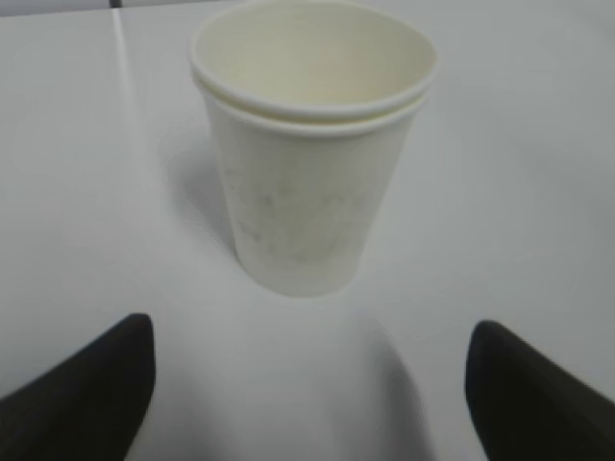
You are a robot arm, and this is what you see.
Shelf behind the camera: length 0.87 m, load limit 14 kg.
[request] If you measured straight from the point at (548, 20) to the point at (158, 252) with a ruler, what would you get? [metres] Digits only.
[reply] 0.386
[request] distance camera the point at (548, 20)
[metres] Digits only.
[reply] 0.404
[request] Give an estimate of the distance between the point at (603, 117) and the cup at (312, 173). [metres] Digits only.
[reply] 0.246
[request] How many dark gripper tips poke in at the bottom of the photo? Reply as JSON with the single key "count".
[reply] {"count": 2}
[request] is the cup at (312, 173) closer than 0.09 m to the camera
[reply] no
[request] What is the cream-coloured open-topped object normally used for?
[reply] holding drinks
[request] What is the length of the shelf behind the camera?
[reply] 0.87 m
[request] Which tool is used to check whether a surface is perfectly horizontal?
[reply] a spirit level
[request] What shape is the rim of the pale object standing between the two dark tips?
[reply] round
